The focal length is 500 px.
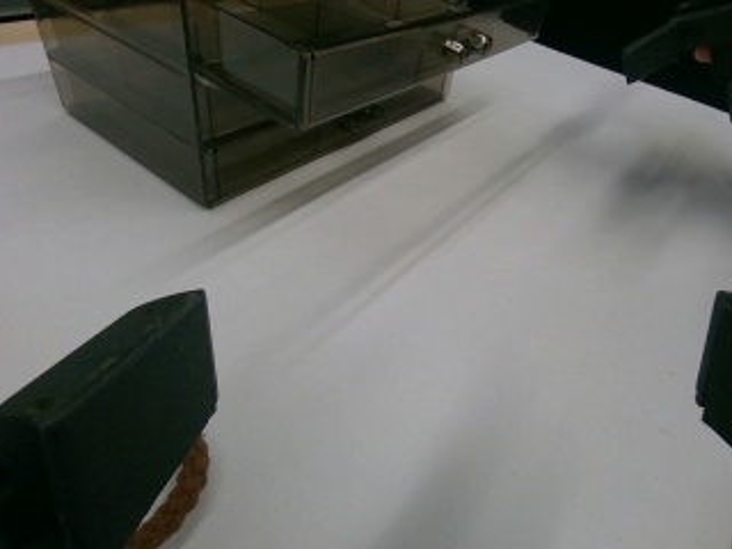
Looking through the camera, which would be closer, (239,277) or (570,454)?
(570,454)

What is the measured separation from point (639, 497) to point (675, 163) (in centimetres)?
31.1

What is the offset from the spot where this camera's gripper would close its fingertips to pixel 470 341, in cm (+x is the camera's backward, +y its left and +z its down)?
(-11.3, -2.8, 2.4)

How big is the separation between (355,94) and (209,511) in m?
0.166

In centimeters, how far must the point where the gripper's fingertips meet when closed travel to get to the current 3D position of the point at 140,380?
6.6

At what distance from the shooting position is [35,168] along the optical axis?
10.87 inches

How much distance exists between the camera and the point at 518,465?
184mm

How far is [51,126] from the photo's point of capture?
1.002ft

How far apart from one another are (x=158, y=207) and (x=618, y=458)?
0.810ft

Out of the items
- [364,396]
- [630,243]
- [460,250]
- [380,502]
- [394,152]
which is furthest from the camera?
[394,152]

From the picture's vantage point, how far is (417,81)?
0.804 ft

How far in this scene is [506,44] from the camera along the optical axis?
304 mm

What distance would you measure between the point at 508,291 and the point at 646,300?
81 millimetres

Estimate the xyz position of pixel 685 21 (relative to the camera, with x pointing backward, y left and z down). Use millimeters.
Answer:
(-297, -204, -162)

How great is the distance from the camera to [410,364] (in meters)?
0.213

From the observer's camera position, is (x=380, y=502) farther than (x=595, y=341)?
No

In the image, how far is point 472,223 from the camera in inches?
11.47

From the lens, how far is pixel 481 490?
6.91 inches

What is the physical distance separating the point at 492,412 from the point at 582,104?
1.185 ft

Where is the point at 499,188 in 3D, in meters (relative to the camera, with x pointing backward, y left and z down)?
(-0.323, -0.089, -0.057)

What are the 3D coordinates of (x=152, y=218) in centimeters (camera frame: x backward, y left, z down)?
(-26.0, 10.7, -2.8)

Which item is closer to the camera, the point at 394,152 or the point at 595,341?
the point at 595,341

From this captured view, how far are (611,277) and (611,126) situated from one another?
21.4 cm

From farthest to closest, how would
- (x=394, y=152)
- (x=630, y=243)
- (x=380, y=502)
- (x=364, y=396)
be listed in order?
(x=394, y=152), (x=630, y=243), (x=364, y=396), (x=380, y=502)

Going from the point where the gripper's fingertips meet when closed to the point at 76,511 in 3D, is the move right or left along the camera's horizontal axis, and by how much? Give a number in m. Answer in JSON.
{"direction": "left", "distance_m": 0.053}

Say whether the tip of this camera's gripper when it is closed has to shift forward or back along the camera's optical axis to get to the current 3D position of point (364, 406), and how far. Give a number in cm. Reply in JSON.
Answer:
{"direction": "forward", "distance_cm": 8.4}

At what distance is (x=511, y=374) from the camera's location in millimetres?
215
